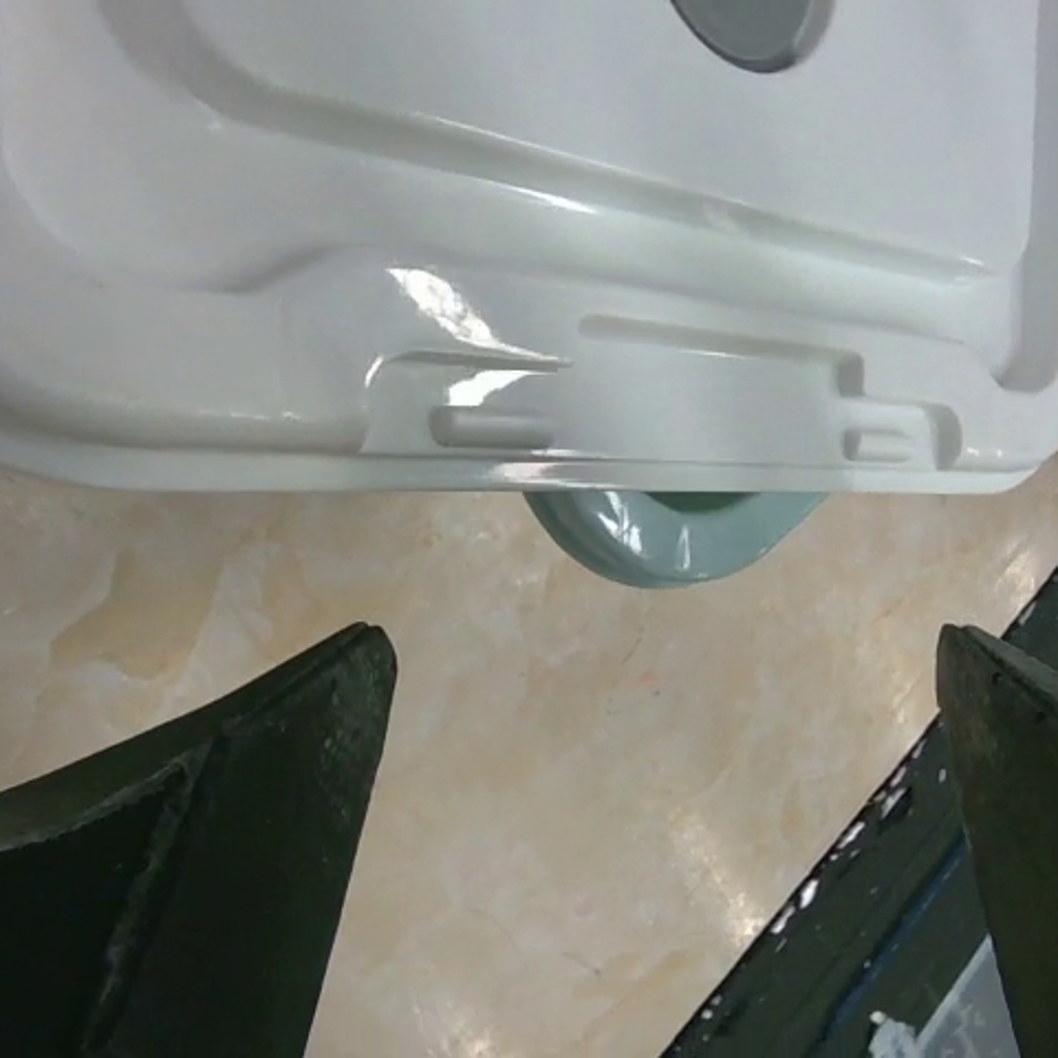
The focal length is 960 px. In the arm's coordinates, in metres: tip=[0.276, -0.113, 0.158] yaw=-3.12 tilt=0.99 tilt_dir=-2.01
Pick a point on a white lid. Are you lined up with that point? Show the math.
White lid: at (214, 243)
Spot straight below the gripper: (371, 586)
Error right in the image ≈ -0.065 m
Error up in the image ≈ 0.052 m
Image right, in the arm's axes = (cos(yaw), sin(yaw)) = (cos(-3.12), sin(-3.12)) = (-1.000, -0.022)
Image up, in the arm's axes = (-sin(yaw), cos(yaw)) = (0.022, -1.000)
Move = error right · image right + error up · image up = -0.065 · (-1.000, -0.022) + 0.052 · (0.022, -1.000) = (0.066, -0.051) m
Goal = tip + move = (0.276, -0.113) + (0.066, -0.051) = (0.342, -0.164) m
Distance to move = √(0.066² + (-0.051)²) = 0.083 m
Lined up (within 0.02 m)? 0.083 ≥ 0.02, so no
